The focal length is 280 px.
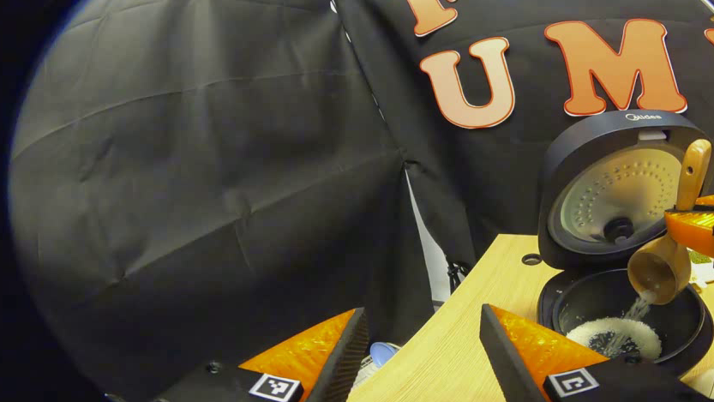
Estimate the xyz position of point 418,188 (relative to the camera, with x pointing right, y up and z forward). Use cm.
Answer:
(26.6, 6.3, 116.6)

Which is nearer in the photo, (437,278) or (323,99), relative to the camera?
(323,99)

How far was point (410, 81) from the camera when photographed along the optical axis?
978 mm

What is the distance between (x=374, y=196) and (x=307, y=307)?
0.501m

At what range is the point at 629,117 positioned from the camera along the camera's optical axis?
0.442 ft

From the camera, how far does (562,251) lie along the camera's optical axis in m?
0.281

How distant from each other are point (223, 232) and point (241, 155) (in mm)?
221

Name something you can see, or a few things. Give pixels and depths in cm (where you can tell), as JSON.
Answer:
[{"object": "worktop", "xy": [448, 389], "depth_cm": 32.6}, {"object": "open rice cooker", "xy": [624, 312], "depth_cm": 22.9}, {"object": "wooden spoon", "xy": [667, 260]}]

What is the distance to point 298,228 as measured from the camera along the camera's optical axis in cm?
76.0

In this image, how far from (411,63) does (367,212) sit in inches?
26.39

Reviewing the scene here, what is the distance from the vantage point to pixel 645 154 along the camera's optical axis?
0.144m

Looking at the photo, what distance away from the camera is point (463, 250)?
1.188m

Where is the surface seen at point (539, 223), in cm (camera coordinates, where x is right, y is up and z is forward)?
(20.0, -3.0, 25.4)

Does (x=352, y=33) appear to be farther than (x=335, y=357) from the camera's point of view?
Yes

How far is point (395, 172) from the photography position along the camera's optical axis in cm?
110.3

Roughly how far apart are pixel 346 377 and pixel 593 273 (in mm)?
390

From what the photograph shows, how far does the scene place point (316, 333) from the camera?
0.115 m

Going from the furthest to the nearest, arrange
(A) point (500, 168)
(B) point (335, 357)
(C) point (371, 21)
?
(C) point (371, 21)
(A) point (500, 168)
(B) point (335, 357)
